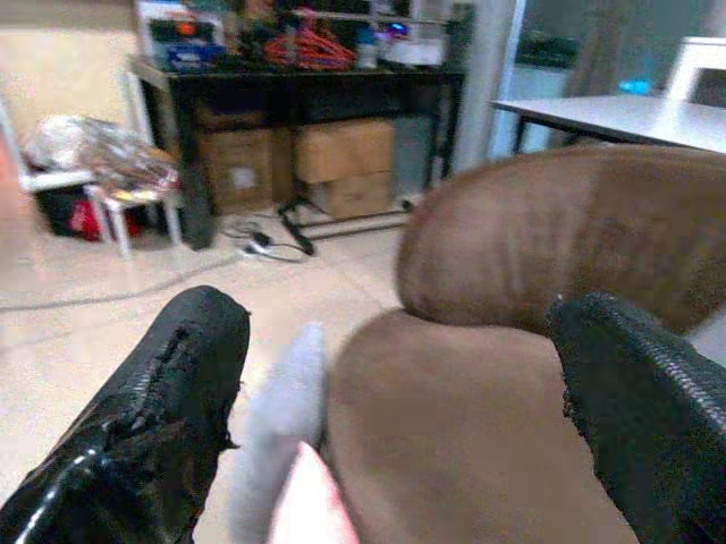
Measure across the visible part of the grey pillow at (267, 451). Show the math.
Physical span ≈ 31.9 cm
Edges: (231, 519), (323, 348)
Span in pixels = √((323 - 231)² + (519 - 348)²) = 194 px
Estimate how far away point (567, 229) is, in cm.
84.8
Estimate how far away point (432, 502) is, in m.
0.56
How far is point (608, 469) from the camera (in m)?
0.09
